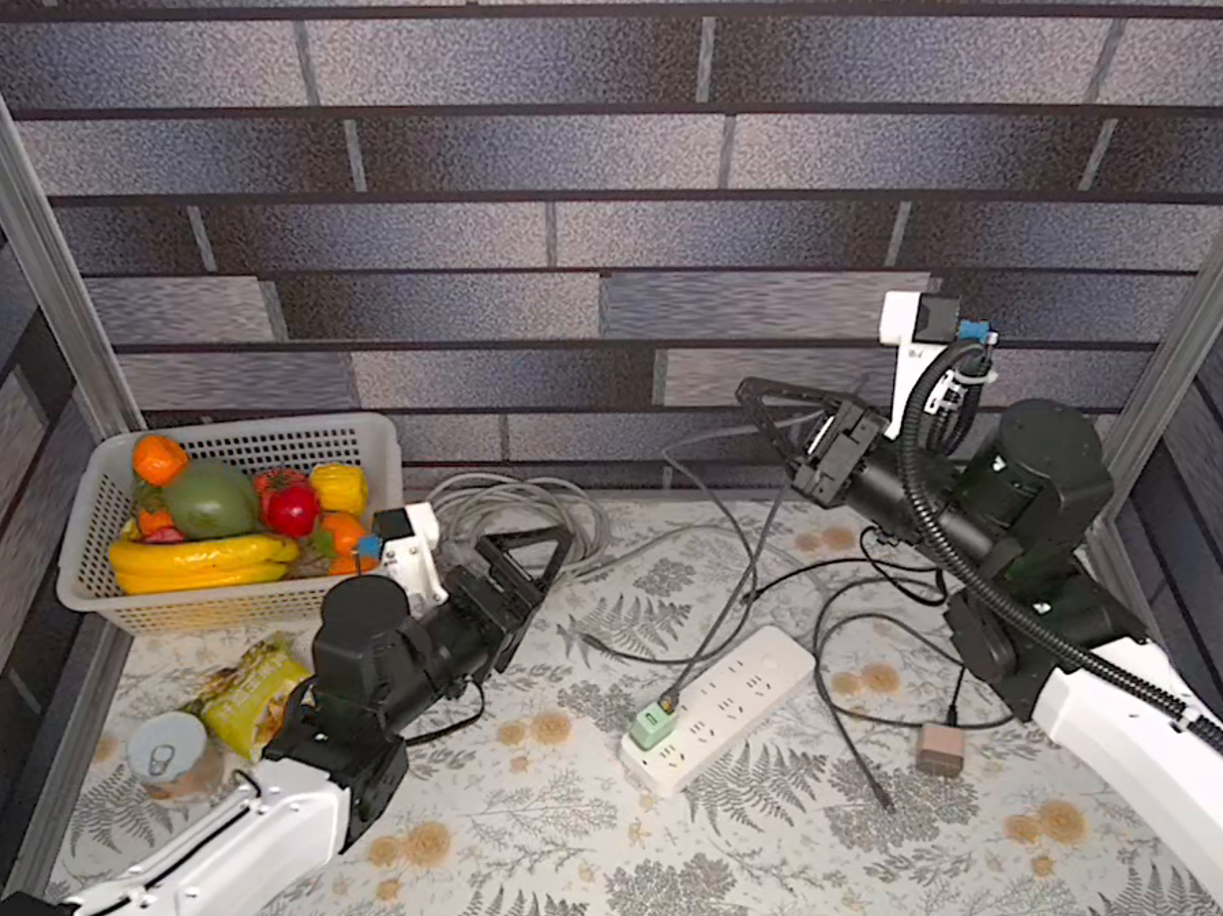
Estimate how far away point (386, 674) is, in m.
0.653
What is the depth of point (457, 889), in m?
0.920
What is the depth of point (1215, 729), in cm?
50.6
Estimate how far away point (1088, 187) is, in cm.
97.0
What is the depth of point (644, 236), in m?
1.017
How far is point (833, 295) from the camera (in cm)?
107.0
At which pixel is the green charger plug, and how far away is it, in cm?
(649, 727), 94.1 cm
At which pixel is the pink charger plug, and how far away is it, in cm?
(941, 747), 98.1 cm
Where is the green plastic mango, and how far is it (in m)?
(209, 498), 1.097 m
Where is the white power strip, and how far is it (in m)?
(773, 661), 1.060 m
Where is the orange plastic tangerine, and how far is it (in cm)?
(158, 460), 110.9 cm
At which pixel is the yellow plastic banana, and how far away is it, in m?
(142, 563), 1.081 m
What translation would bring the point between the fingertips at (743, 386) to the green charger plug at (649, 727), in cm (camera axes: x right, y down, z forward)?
-4.5, 26.9, 26.9
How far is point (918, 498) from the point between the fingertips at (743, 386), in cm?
14.2
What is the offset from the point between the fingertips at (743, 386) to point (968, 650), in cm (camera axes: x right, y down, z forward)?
11.9, 17.4, -8.6
